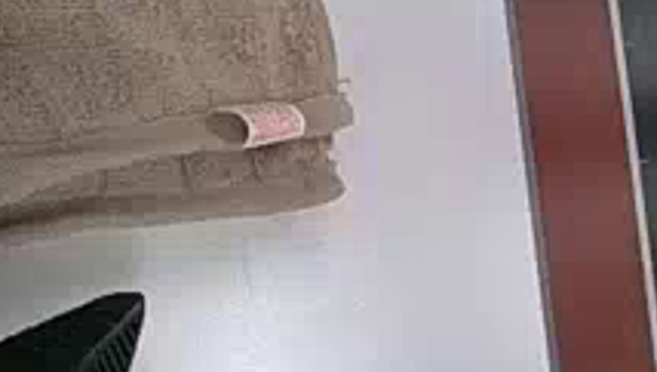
What's the length of the vector from the spot at [434, 290] to the spot at [112, 198]? [mm] Return JSON. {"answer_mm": 179}
Which is farther out, the spot at [93, 173] or the spot at [412, 308]? Return JSON. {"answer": "spot at [412, 308]"}
Estimate depth: the spot at [112, 198]. [mm] Return JSON. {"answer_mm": 234}
Of the spot at [560, 47] and the spot at [480, 182], which has the smaller depth? Return JSON. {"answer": "spot at [480, 182]"}
The spot at [376, 29]: less than 500 millimeters from camera? Return JSON. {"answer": true}
